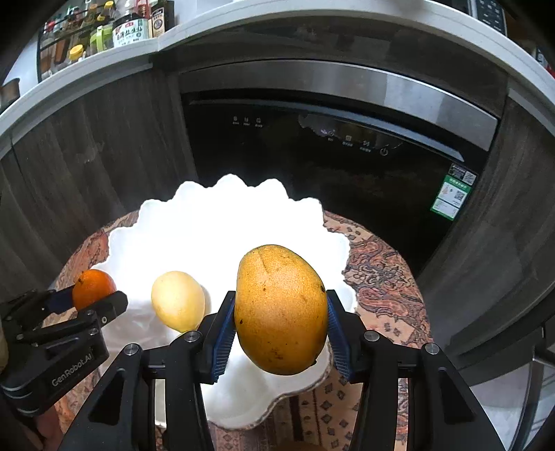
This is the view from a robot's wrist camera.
Depth reading at the speckled mango near column 281, row 309? In inches, please. Reply in plain English.
It's about 3.5 inches away.
please estimate depth for point column 198, row 64
In inches, please. Reply in plain English.
Its depth is about 11.9 inches.
Tell me how far into the scene point column 184, row 359 sits, measured from the camera. In inches, please. Reply in plain English.
Around 2.3 inches.
Point column 197, row 303 is how far from the speckled mango near column 281, row 309? In inches, please. Reply in plain English.
Around 5.0 inches, point to point.
Camera-to-point column 306, row 106 range? In inches, please. Reply in plain English.
Point column 306, row 106 sits about 11.0 inches away.
Compute the depth of point column 214, row 141 in camera coordinates. In inches, please. Reply in plain English.
Estimated at 16.9 inches.
From point column 306, row 349, how far is point column 198, row 64? In inches, please. Reply in plain English.
Around 19.4 inches, point to point.
Measure point column 214, row 141 to point column 184, row 359, straight line. In inches, please. Reply in plain English.
Approximately 18.4 inches.
